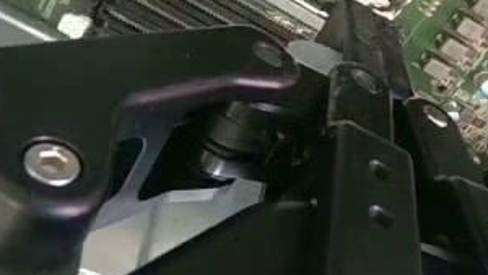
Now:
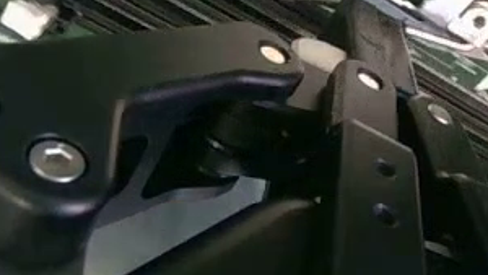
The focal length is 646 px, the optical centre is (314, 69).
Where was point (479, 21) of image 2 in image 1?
hidden
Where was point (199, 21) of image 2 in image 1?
[189, 29]
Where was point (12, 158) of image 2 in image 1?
on the gripper
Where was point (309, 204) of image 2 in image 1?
on the gripper
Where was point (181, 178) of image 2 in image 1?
on the gripper
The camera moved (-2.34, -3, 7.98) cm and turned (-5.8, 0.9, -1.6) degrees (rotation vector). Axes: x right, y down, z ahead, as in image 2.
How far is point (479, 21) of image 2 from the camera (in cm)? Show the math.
Match in image 1: hidden, so can't triangulate
Depth by eye ≈ 16.8 cm
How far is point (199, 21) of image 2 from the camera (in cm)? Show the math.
Match in image 1: (189, 29)
Lens distortion: small
With the camera's turn undone = (189, 29) rotated by (5.8, -0.9, 1.6) degrees = (179, -41)
Shift in y = -41 - 21 = -62 px
Pixels from centre = -41 - 69 = -110 px
Depth = (focal length · move down - pixels from centre · move ahead) / shift = (646 · (-3) - (-110) · 7.98) / (-62) = (-1938 - (-877.8)) / (-62) = -1060.2 / (-62) = 17.1 cm
